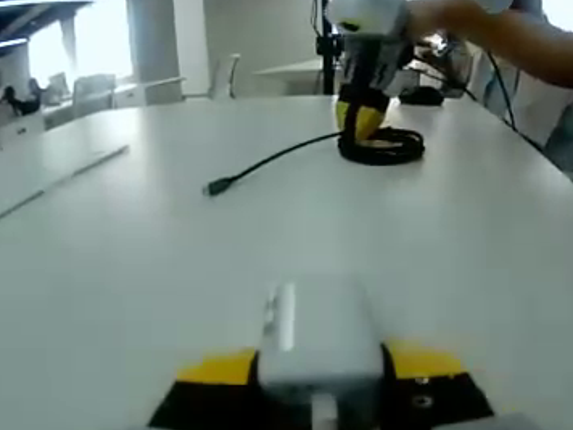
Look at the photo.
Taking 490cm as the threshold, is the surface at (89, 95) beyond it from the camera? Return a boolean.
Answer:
False
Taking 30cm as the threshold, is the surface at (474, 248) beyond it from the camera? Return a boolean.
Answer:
False
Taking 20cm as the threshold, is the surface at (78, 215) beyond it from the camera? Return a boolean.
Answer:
True
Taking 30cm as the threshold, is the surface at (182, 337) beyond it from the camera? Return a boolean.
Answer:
False
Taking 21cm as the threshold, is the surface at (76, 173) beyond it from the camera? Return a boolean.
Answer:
True
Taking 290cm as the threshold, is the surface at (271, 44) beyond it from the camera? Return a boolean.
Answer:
True
